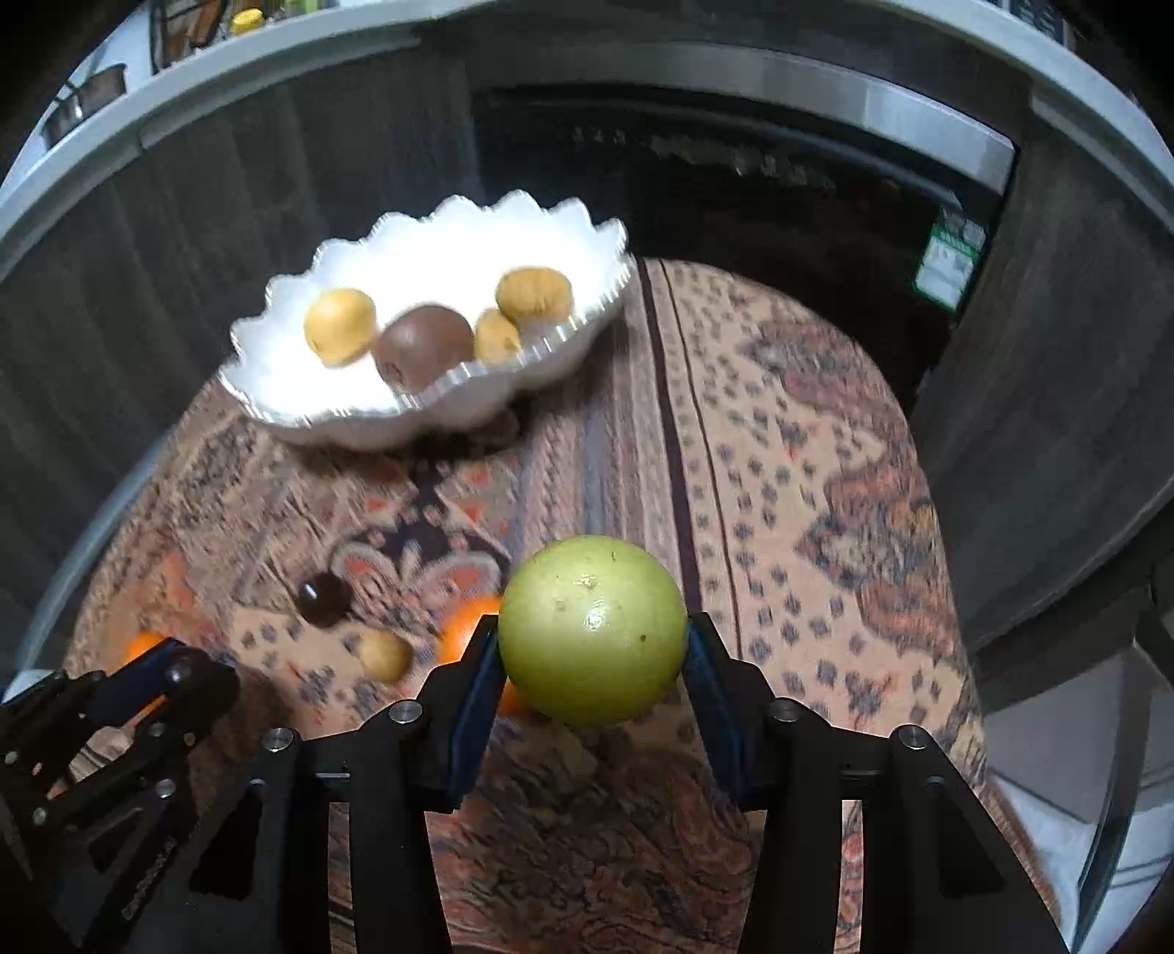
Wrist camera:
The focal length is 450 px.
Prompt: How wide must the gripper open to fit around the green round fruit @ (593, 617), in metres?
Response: 0.043 metres.

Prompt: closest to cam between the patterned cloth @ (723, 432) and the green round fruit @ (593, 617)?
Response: The green round fruit.

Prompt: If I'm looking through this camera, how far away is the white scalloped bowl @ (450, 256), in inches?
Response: 13.3 inches.

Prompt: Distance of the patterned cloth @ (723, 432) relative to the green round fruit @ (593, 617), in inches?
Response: 7.3 inches.

